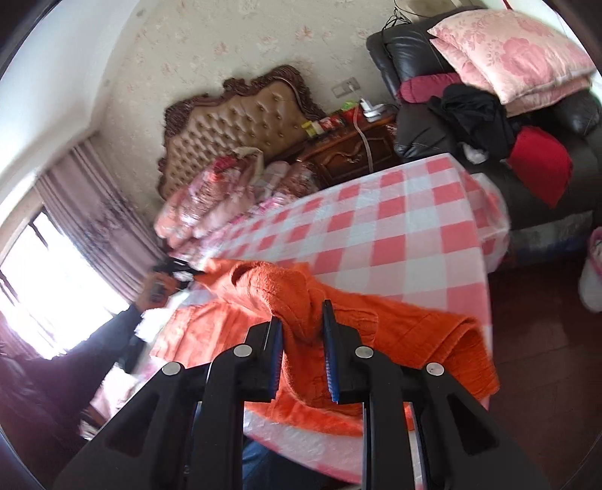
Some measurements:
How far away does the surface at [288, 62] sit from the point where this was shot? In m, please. Estimated at 1.139 m.
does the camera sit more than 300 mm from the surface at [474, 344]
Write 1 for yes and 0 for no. 0
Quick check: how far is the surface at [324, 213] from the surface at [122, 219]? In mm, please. Close to 2847 mm.
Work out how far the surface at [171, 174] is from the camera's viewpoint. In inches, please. I'd estimate 81.6 in.
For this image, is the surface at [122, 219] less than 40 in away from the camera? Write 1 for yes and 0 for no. 0
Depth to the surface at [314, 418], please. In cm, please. About 20.2 cm from the camera.
